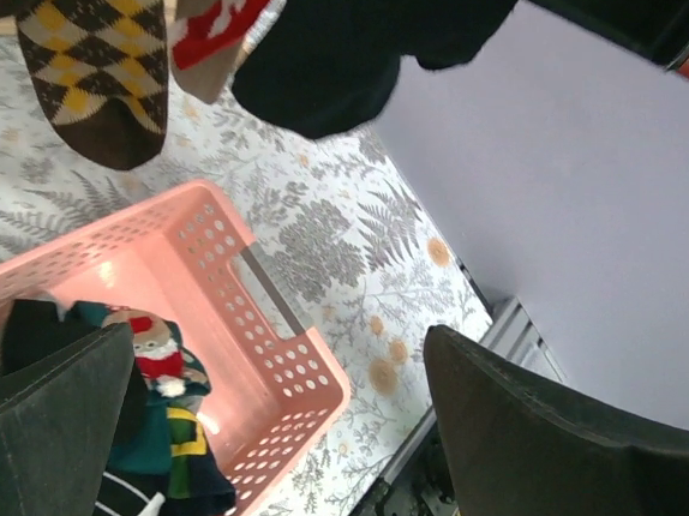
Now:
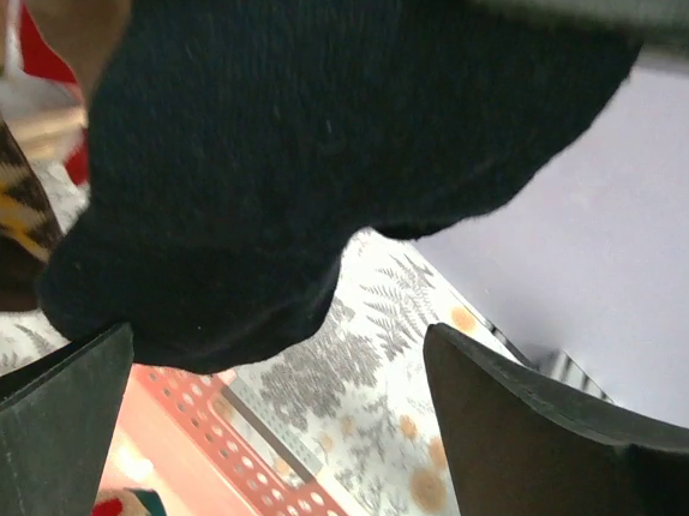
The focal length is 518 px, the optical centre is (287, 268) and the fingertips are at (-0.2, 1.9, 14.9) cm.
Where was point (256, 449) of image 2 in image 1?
[259, 304]
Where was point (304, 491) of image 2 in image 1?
[293, 343]
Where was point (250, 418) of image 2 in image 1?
[262, 278]
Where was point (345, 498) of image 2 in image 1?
[326, 353]
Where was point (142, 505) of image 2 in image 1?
[166, 327]
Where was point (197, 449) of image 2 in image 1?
[207, 300]
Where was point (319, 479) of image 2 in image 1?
[309, 334]
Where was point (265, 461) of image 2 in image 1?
[265, 315]
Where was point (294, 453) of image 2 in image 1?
[292, 309]
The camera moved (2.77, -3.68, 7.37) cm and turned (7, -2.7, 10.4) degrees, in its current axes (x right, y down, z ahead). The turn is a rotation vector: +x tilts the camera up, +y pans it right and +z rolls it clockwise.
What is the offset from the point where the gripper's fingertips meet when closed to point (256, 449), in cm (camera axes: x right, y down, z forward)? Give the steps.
Match in image 1: (259, 304)
Lens distortion: small
Without the rotation = (259, 304) rotated by (-7, 2.7, -10.4) degrees = (296, 370)
Disparity in y = 370 - 449 = -79 px
Pixels from centre = 370 - 268 = 102 px
Depth = (focal length * move down - pixels from centre * move ahead) / disparity = (518 * (-3.68) - 102 * 7.37) / (-79) = (-1906.24 - 751.74) / (-79) = -2657.98 / (-79) = 33.6 cm
Right of the camera = (x - centre x) * depth / focal length = (256 - 287) * 33.6 / 518 = -2.0 cm
Down from the camera = (y - centre y) * depth / focal length = (449 - 268) * 33.6 / 518 = 11.7 cm
Offset = (right, down, depth) - fingertips = (-2.0, 11.7, 33.6) - (-0.2, 1.9, 14.9) = (-1.8, 9.8, 18.7) cm
Would the fingertips close on that exact spot? no
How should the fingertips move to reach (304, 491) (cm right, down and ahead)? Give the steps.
Match in image 1: (293, 343)
Lens distortion: small
Without the rotation = (293, 343) rotated by (-7, 2.7, -10.4) degrees = (337, 404)
Disparity in y = 404 - 491 = -87 px
Pixels from centre = 404 - 268 = 136 px
Depth = (focal length * move down - pixels from centre * move ahead) / disparity = (518 * (-3.68) - 136 * 7.37) / (-87) = (-1906.24 - 1002.32) / (-87) = -2908.56 / (-87) = 33.4 cm
Right of the camera = (x - centre x) * depth / focal length = (304 - 287) * 33.4 / 518 = 1.1 cm
Down from the camera = (y - centre y) * depth / focal length = (491 - 268) * 33.4 / 518 = 14.4 cm
Offset = (right, down, depth) - fingertips = (1.1, 14.4, 33.4) - (-0.2, 1.9, 14.9) = (1.3, 12.5, 18.5) cm
Would the fingertips close on that exact spot? no
